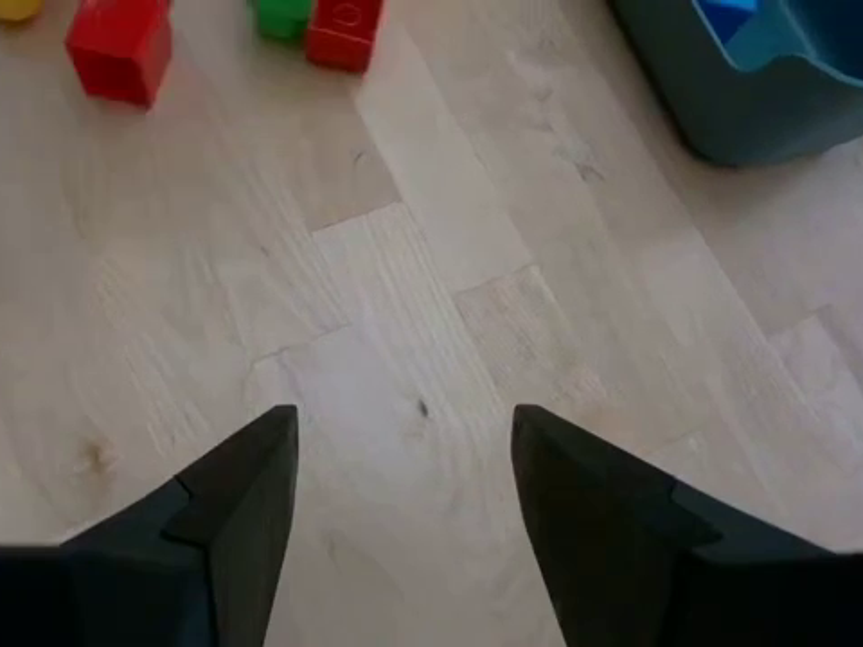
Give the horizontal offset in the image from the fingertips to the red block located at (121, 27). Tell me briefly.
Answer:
Just about 10.8 cm to the left.
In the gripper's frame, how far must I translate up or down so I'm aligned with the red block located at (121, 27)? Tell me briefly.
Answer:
Go 8.9 cm up.
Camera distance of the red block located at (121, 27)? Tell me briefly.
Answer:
24.3 cm or so.
